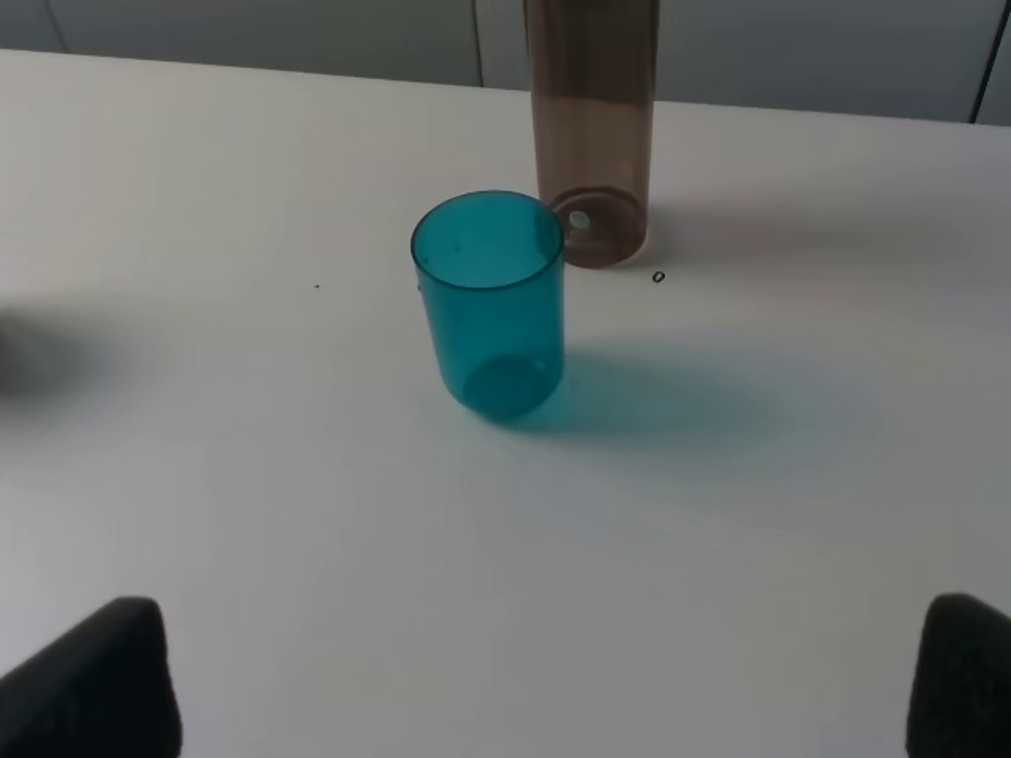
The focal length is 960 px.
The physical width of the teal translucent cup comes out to 6.2 cm.
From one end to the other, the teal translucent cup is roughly 10.8 cm.
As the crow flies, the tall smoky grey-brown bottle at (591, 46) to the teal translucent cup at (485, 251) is 10.1 cm.
